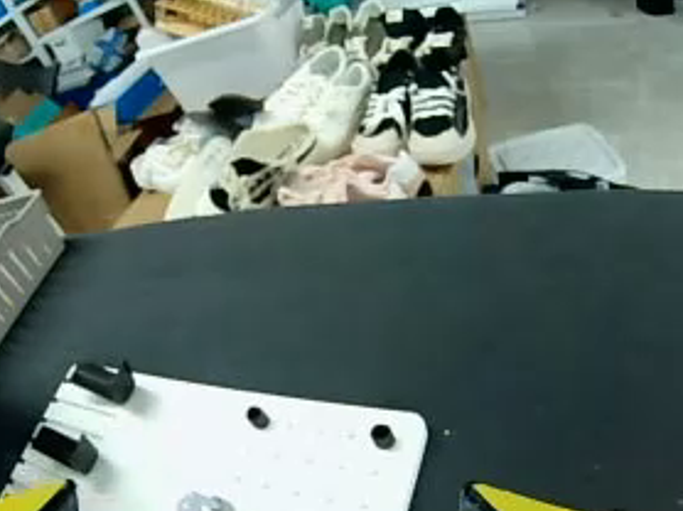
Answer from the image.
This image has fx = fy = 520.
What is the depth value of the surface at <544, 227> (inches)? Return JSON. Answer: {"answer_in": 14.2}
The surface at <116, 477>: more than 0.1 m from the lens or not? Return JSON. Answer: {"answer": true}
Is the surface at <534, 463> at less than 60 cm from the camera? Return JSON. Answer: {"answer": true}
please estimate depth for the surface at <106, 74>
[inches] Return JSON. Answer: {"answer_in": 124.3}
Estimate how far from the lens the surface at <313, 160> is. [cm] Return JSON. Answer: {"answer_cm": 92.1}
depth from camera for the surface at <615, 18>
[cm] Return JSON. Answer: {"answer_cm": 222.5}
